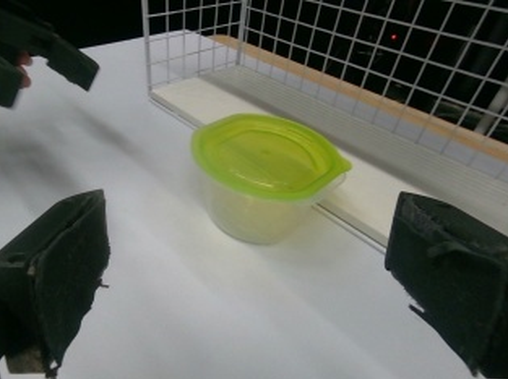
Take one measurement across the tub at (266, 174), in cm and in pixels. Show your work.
Actual size ≈ 10.1 cm
Opposite edges: (210, 214), (299, 125)
Size in pixels = √((299 - 210)² + (214 - 125)²) = 126 px
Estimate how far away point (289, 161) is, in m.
0.259
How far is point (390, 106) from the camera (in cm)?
49.7
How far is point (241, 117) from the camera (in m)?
0.287
